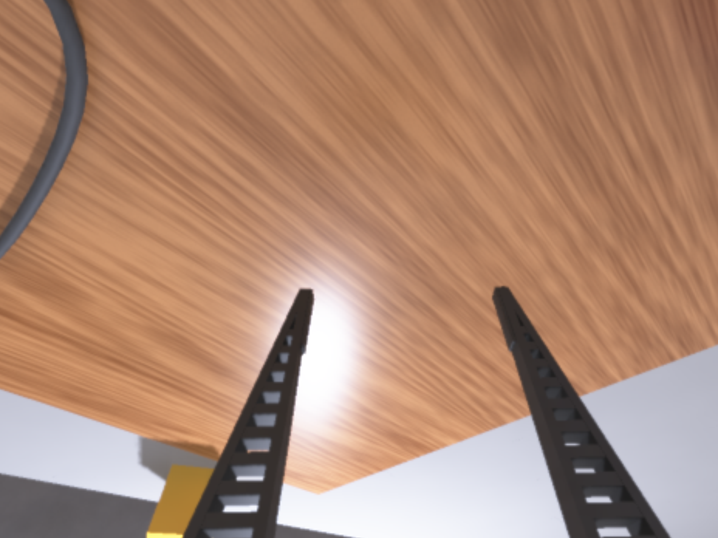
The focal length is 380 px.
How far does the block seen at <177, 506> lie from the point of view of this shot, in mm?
334 millimeters
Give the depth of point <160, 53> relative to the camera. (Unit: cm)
12.7 centimeters
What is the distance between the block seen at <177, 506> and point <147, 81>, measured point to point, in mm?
335 millimeters
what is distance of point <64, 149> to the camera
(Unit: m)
0.146 meters
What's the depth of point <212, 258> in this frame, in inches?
7.4 inches
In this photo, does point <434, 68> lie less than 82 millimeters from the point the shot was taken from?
no
